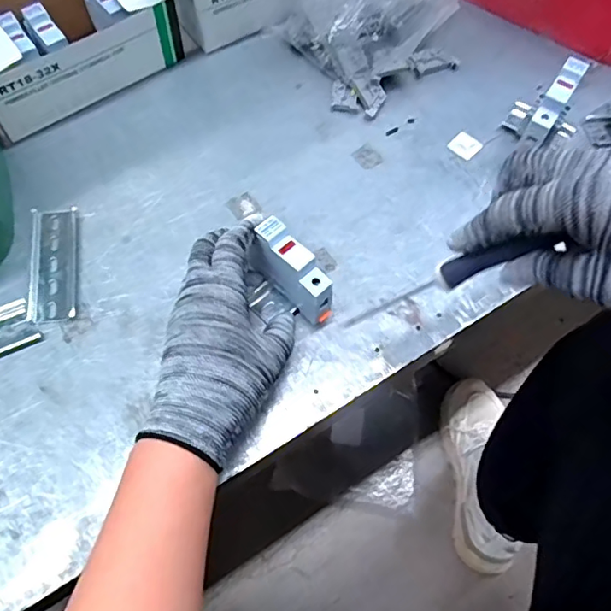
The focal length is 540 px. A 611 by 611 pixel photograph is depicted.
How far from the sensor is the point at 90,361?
1.299 feet

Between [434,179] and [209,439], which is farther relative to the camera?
[434,179]

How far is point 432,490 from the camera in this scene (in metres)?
0.777

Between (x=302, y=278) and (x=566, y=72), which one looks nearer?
(x=302, y=278)

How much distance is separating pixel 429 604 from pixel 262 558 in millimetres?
226

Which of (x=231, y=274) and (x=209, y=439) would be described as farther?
(x=231, y=274)

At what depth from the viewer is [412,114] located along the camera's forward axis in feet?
1.669

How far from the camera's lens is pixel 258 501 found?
761mm

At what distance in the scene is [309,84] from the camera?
0.523 meters

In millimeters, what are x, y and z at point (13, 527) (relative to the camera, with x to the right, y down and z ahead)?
(-188, 142, 347)

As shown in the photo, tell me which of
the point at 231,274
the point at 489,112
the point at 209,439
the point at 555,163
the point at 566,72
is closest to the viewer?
the point at 555,163

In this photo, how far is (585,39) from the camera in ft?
1.793

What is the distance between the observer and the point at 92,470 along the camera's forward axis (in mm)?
363

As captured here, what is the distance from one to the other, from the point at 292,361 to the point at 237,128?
227mm

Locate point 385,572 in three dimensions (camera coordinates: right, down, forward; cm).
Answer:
(10.6, 35.4, 72.4)

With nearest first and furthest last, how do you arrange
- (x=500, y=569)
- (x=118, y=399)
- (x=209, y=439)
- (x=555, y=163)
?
(x=555, y=163) < (x=209, y=439) < (x=118, y=399) < (x=500, y=569)

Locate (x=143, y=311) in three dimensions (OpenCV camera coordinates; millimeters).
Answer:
(-125, 5, 414)

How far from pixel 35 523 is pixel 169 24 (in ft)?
1.401

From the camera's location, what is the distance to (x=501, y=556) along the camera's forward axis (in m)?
0.680

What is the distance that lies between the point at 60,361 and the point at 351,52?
1.211ft

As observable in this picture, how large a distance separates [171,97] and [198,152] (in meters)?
0.073

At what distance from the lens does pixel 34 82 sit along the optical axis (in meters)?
0.450

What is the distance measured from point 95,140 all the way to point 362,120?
0.800 ft
